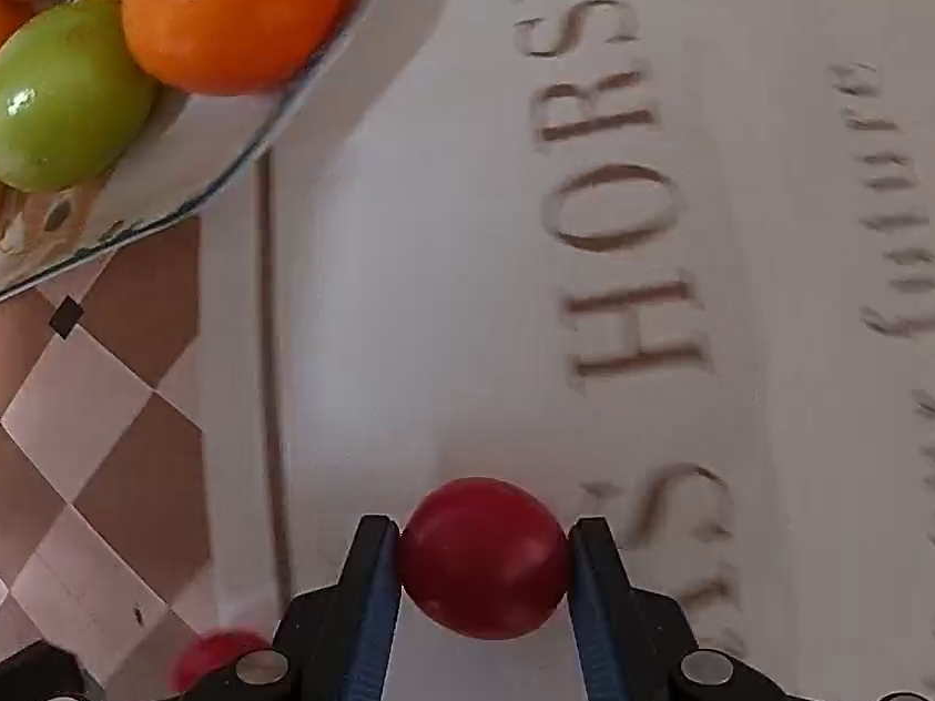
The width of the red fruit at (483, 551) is 30 mm.
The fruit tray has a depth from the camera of 175 mm.
